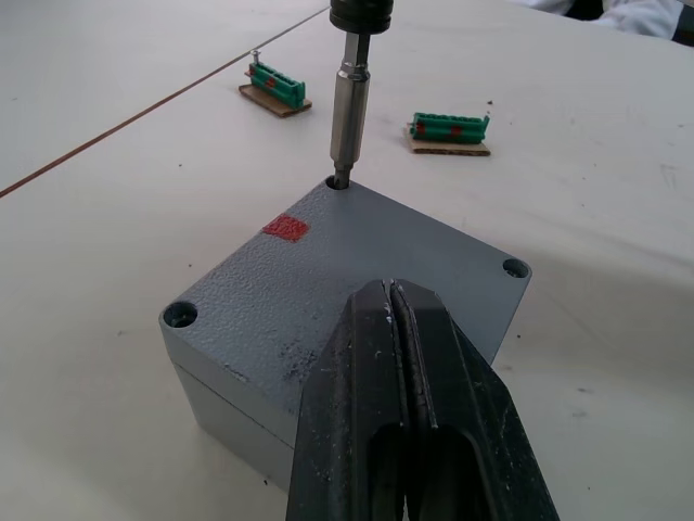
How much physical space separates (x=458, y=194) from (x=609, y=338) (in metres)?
0.104

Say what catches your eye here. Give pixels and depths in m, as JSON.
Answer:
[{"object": "lid", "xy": [358, 249], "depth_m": 0.124}]

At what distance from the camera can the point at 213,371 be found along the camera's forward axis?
9.9cm

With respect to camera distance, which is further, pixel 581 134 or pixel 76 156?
pixel 581 134

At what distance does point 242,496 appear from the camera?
0.415 ft

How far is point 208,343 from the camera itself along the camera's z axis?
98 millimetres

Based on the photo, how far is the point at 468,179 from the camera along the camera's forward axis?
0.252 meters

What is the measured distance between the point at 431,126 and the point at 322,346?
199 mm

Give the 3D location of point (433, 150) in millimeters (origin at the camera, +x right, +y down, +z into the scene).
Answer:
(52, -67, 263)

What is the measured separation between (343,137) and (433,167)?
0.467ft

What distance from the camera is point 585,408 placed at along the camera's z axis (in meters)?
0.158

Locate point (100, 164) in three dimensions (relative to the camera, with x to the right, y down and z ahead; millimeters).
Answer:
(-130, -50, 224)

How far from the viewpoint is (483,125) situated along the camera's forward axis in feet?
0.873

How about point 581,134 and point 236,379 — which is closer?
point 236,379

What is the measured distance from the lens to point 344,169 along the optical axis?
0.448 ft

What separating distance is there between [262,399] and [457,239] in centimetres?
7.4

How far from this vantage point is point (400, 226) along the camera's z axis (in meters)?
0.133

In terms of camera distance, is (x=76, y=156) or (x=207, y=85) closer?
(x=76, y=156)
